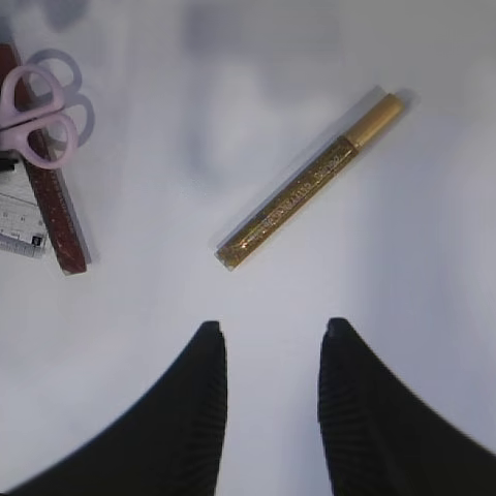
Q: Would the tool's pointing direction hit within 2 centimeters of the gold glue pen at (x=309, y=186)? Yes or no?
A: No.
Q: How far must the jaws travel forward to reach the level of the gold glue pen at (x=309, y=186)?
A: Around 15.9 centimeters.
